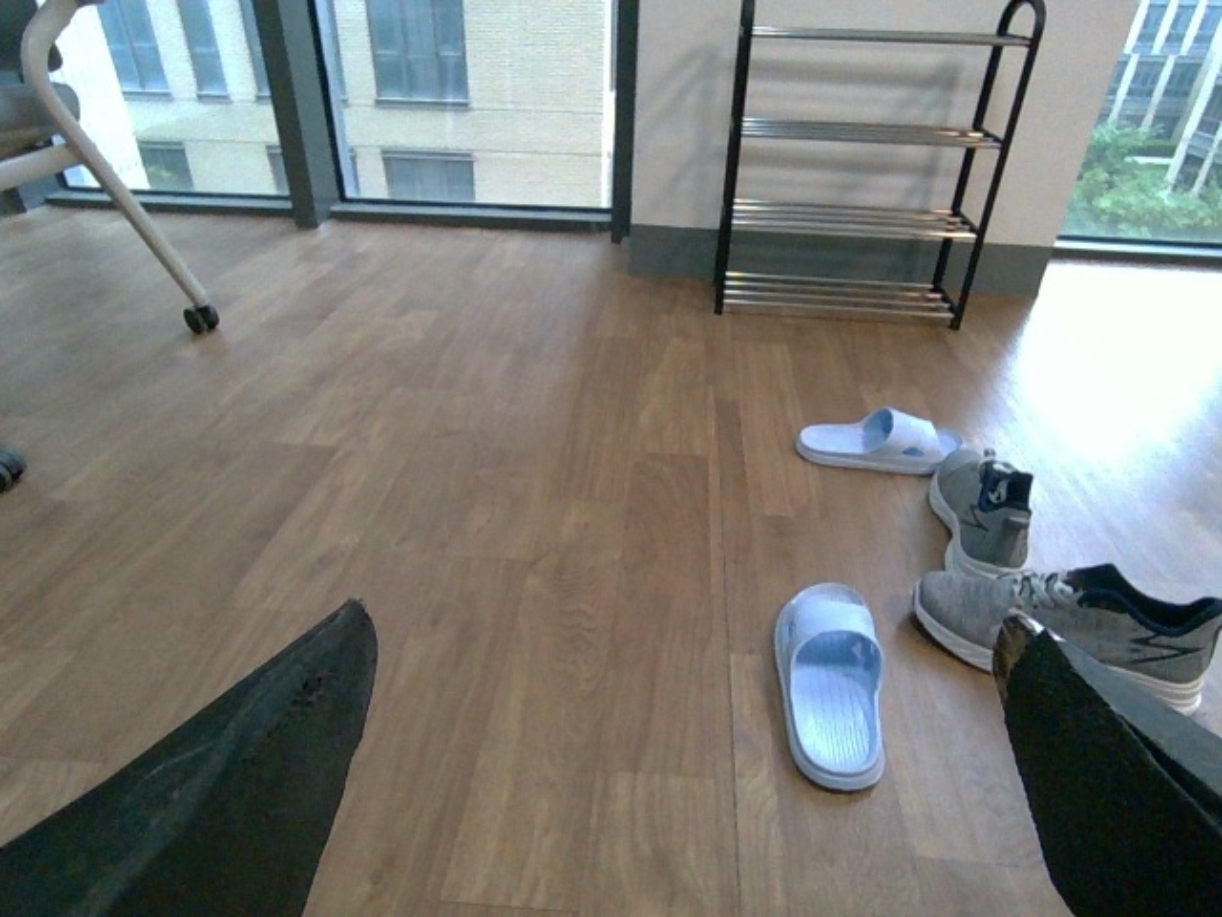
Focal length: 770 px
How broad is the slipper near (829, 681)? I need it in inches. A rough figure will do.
4 inches
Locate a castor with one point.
(199, 318)
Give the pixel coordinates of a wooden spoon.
not visible
